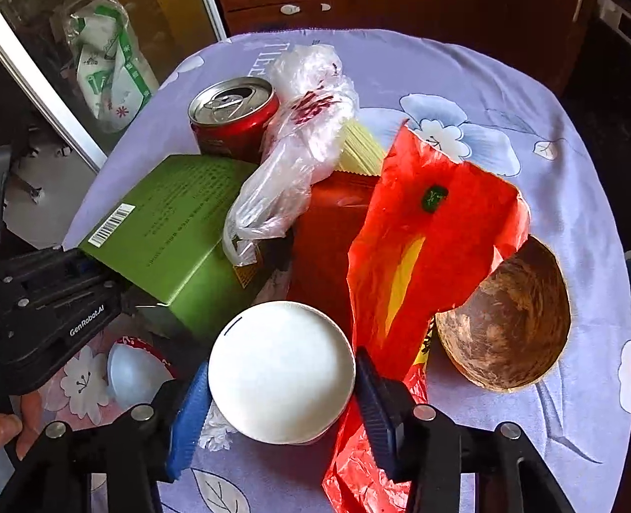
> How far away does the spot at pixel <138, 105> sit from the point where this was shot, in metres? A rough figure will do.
0.85 metres
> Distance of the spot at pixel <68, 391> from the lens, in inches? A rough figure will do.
7 inches
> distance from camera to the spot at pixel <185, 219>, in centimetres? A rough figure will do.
14 centimetres
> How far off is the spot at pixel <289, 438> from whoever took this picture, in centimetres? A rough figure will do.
9 centimetres
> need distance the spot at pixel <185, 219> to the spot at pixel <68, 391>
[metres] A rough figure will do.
0.18 metres
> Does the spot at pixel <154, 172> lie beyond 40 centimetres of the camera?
no
